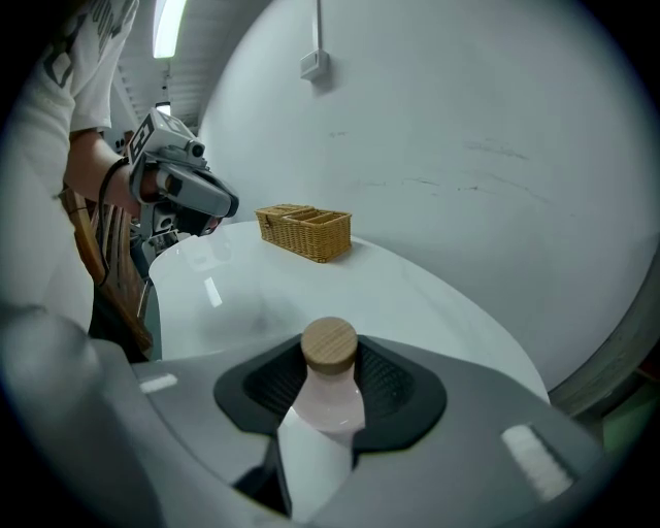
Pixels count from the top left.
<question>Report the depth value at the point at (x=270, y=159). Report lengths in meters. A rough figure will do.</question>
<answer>About 0.67 meters</answer>
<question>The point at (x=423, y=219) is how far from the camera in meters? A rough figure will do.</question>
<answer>About 0.35 meters</answer>
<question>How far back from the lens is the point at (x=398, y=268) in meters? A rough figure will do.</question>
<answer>About 0.33 meters</answer>
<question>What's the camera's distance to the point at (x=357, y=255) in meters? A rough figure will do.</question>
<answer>About 0.40 meters</answer>
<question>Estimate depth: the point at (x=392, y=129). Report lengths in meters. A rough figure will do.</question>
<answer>About 0.30 meters</answer>
